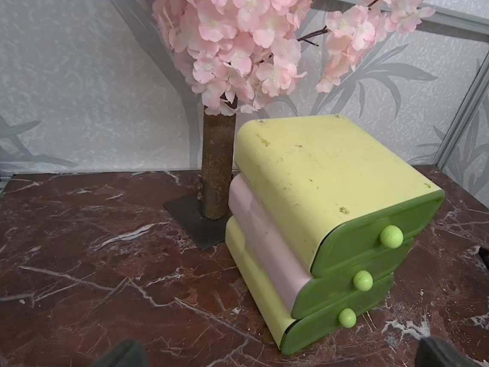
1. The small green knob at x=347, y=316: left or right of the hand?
right
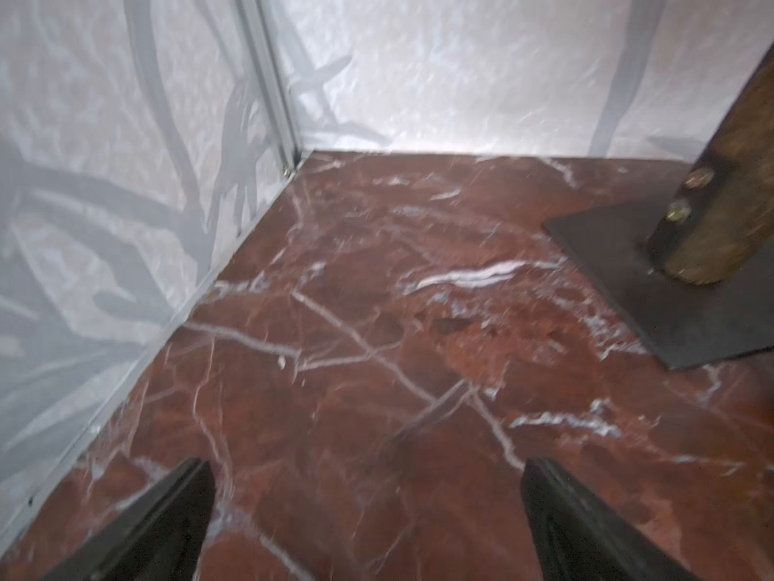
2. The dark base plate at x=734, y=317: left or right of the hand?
right
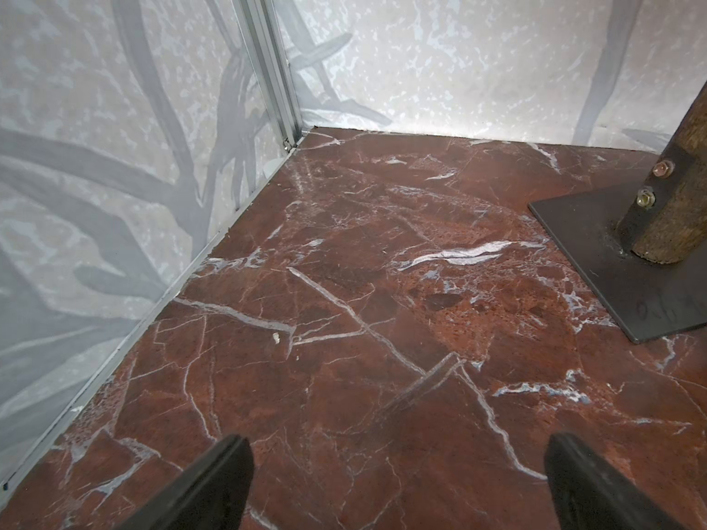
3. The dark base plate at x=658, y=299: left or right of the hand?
right
